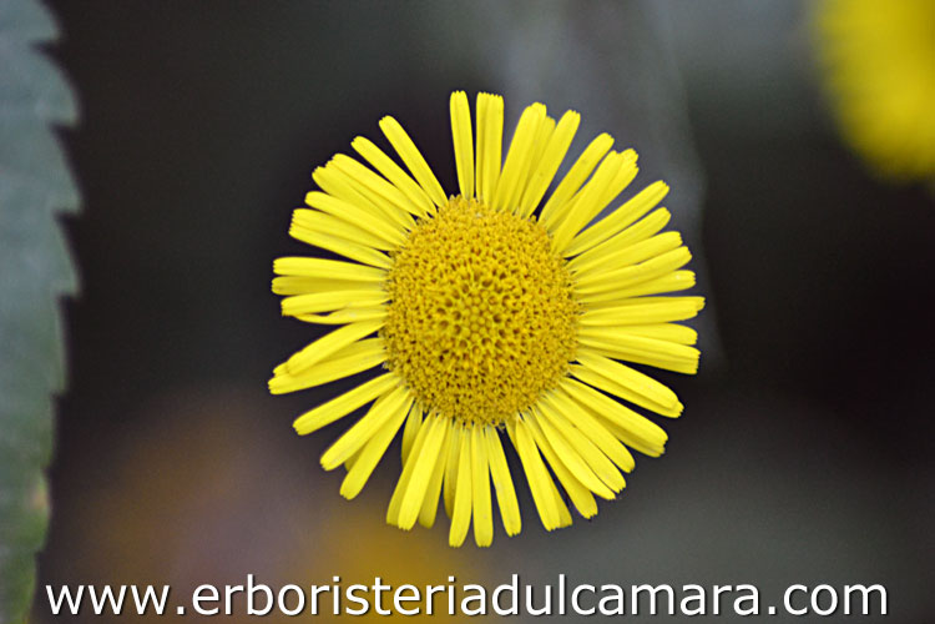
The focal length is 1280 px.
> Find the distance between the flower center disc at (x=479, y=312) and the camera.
74 millimetres
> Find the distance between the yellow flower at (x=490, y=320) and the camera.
74 millimetres
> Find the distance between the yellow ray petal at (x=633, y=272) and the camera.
75 millimetres
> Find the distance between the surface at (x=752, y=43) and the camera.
99 millimetres
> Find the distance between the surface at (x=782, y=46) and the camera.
99 millimetres
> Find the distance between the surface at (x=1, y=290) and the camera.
66 millimetres
